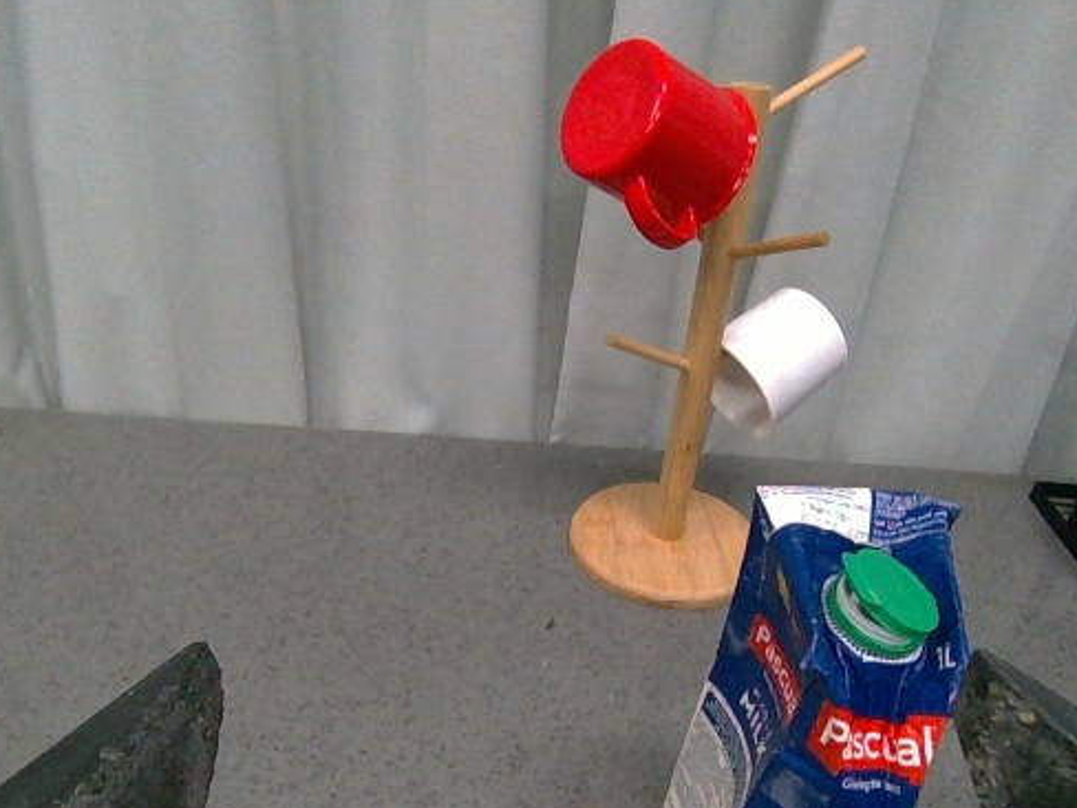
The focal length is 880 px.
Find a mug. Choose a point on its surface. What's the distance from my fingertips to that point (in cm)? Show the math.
Where the fingertips would meet: pixel (589, 677), depth ≈ 10.2 cm
Mug: pixel (656, 133), depth ≈ 39.2 cm
Forward = object depth − fingertip depth = 39.2 − 10.2 = 29.0 cm
Right of the fingertips ≈ 6.0 cm
Down from the fingertips ≈ -19.0 cm
Straight-line distance = √(forward² + right² + down²) = √(29.0² + 6.0² + (-19.0)²) = 35.2 cm
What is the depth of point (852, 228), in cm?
60.8
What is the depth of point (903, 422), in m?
0.706
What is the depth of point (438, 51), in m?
0.568
